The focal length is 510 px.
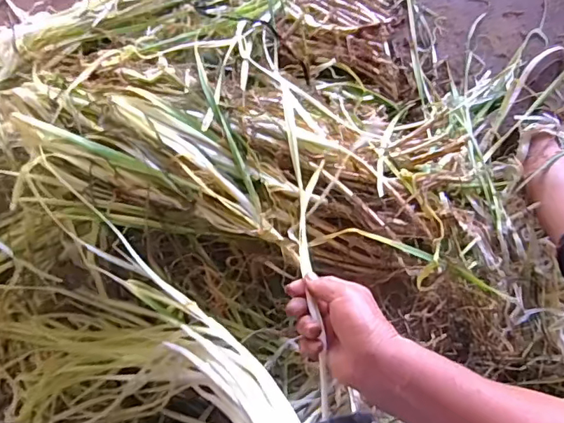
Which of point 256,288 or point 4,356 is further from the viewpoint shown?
point 4,356

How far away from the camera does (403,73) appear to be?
2.895 ft

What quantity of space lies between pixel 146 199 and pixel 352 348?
0.32 metres

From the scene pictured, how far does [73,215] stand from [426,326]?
17.31 inches

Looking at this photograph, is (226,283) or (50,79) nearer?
(226,283)

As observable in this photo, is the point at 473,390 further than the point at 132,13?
No

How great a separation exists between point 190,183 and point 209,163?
1.23 inches

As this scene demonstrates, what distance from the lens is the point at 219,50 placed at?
29.37 inches

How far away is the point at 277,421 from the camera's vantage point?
0.45 meters

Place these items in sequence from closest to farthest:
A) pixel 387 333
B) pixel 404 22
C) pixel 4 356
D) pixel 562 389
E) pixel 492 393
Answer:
1. pixel 492 393
2. pixel 387 333
3. pixel 562 389
4. pixel 4 356
5. pixel 404 22

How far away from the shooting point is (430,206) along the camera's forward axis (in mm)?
600

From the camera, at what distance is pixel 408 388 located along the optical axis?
1.321 feet

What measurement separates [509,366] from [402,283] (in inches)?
7.41

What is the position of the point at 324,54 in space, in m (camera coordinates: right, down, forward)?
(0.067, -0.240, 0.776)

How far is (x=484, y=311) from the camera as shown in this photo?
579 millimetres

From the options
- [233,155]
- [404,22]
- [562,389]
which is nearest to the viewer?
[233,155]

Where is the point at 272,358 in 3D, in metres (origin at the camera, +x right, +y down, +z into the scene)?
(-0.008, 0.171, 0.600)

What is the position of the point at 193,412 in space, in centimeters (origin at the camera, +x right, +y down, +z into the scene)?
(-10.8, 25.5, 66.9)

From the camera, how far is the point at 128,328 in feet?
2.28

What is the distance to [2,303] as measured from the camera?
763 mm

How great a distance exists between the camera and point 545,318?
0.68 metres

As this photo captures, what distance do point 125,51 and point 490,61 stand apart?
24.04 inches

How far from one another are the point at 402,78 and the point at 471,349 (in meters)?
0.49
